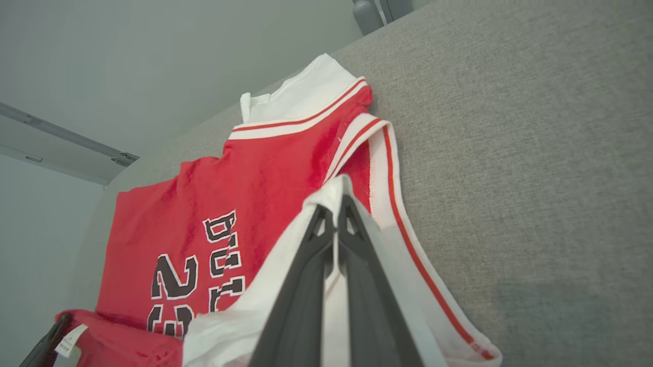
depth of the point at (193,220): 26 cm
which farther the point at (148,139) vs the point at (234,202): The point at (148,139)
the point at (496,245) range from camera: 13 cm
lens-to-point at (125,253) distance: 30 cm
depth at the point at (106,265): 32 cm
